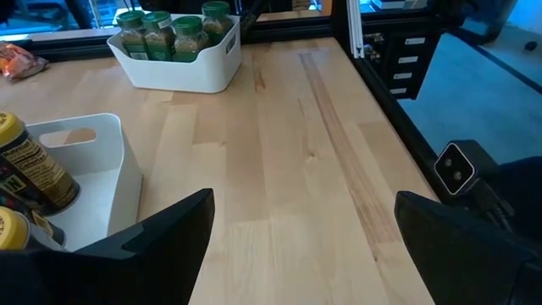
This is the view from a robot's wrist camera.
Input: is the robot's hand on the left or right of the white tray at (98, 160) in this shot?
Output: Right.
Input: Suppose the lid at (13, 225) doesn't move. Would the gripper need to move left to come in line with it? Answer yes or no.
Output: Yes.
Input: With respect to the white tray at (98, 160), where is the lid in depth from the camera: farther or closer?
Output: Closer.
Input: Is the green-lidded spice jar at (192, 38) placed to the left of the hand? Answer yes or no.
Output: Yes.
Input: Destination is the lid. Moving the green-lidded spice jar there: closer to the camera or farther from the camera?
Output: Closer.
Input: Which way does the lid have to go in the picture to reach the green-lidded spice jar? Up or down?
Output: Up.
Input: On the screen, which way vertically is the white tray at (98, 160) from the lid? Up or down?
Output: Up.
